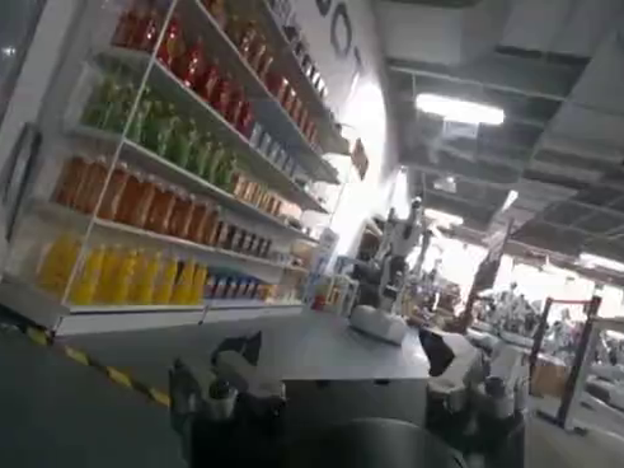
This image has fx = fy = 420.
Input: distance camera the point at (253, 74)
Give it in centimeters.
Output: 212.6 cm, roughly.
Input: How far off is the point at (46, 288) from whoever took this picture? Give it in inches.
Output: The point at (46, 288) sits about 60.9 in away.
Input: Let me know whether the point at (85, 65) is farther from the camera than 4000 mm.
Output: no
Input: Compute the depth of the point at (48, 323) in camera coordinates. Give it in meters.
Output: The camera is 1.502 m from the point at (48, 323).
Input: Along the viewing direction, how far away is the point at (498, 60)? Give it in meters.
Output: 5.209 m from the camera.
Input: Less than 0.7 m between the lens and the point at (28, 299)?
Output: no
